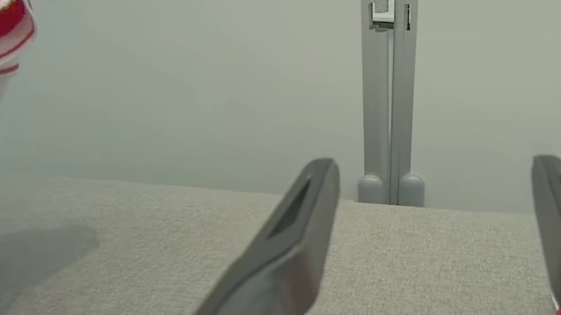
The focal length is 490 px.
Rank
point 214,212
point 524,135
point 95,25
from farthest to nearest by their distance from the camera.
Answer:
point 95,25
point 524,135
point 214,212

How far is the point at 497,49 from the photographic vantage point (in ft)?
1.784

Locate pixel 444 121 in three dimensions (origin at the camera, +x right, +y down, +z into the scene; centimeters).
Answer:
(21.0, -4.6, 61.1)

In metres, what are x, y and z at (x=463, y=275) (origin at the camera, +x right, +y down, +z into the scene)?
(0.121, 0.081, 0.316)

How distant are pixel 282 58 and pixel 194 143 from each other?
0.623ft

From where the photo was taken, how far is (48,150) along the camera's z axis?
2.737 ft

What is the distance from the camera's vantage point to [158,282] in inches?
13.48

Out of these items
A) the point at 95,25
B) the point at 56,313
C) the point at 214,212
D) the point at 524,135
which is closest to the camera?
the point at 56,313

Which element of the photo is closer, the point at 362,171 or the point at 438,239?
the point at 438,239

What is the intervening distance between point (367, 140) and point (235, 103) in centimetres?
18.3

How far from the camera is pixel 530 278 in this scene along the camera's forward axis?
304 millimetres

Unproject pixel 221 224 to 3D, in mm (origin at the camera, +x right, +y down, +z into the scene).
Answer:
(-42, 51, 402)

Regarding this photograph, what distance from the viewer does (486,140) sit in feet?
1.974

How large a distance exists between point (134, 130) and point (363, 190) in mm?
331

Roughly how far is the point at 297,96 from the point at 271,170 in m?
0.123

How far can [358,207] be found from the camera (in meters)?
0.419

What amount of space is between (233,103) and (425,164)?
0.271 m

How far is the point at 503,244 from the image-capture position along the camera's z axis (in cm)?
34.3

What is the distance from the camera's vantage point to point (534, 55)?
53.0 centimetres

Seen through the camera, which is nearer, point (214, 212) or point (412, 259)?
point (412, 259)

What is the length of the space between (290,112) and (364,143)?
10.6 centimetres

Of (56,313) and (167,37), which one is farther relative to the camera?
(167,37)

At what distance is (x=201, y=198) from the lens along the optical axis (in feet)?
1.460
